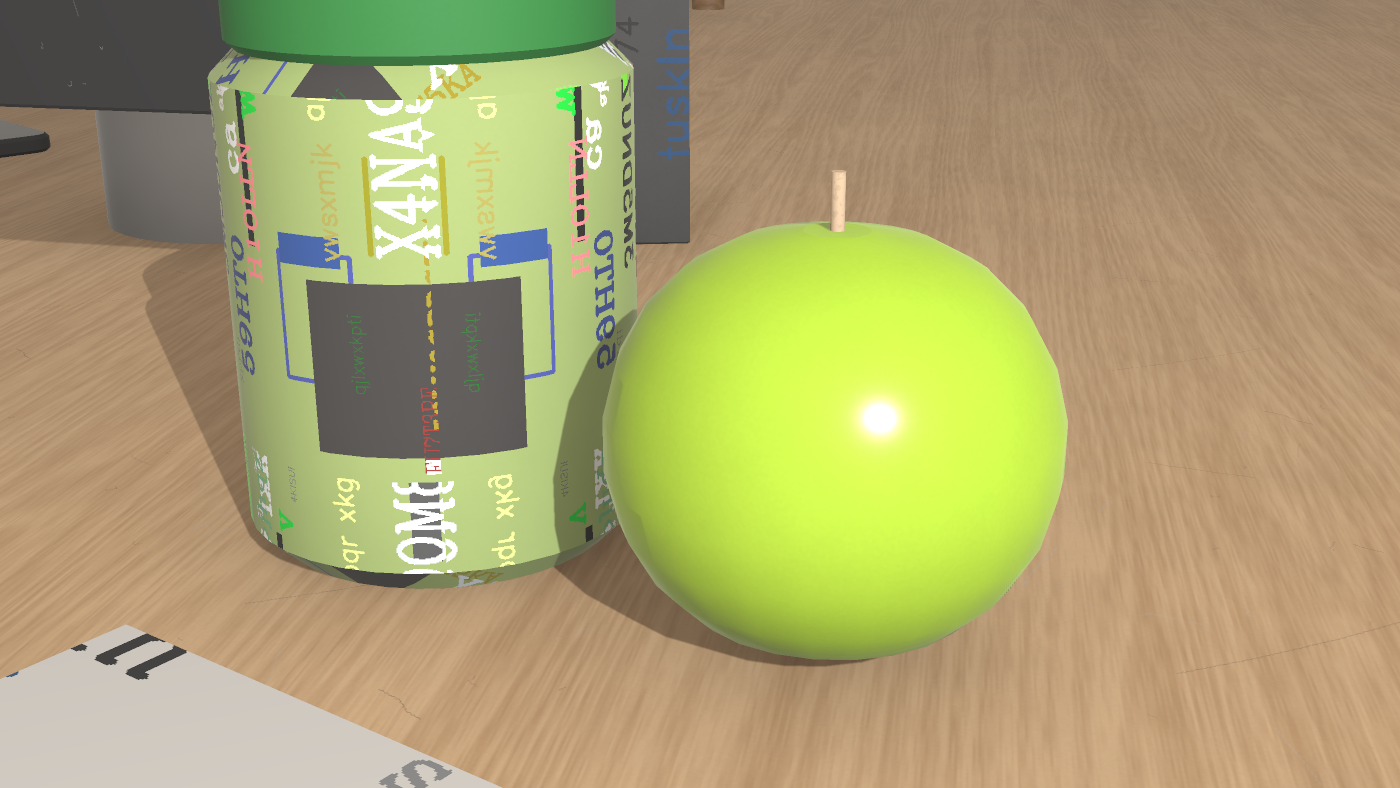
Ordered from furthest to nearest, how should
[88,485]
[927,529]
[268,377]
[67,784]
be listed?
[88,485] → [268,377] → [927,529] → [67,784]

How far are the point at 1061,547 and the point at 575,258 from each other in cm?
11.8

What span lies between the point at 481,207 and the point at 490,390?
0.035 meters

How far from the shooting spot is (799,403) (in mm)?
252

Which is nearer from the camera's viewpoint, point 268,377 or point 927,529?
point 927,529

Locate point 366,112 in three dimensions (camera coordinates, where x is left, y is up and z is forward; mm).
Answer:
(58, 49, 283)

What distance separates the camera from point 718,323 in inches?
10.32

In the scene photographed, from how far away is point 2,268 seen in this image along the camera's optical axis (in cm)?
55.7

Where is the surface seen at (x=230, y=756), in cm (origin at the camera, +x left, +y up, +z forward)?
(5.4, -4.2, 18.7)

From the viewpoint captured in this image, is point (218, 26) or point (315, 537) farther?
point (218, 26)

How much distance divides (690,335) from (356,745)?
0.098 metres

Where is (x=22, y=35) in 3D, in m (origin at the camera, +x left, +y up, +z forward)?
(0.181, 0.096, 0.435)

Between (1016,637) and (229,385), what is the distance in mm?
236

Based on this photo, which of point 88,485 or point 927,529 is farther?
point 88,485

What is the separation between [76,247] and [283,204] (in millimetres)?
328

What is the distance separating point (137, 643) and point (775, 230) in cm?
12.7

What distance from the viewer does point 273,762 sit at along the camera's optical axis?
0.611ft

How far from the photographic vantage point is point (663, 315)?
273mm

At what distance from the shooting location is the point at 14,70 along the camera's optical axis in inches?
17.27

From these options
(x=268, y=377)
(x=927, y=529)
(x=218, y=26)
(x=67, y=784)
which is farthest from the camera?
(x=218, y=26)

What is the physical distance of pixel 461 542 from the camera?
310 mm

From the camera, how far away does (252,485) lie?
1.079 feet

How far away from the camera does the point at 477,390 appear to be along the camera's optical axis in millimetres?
302
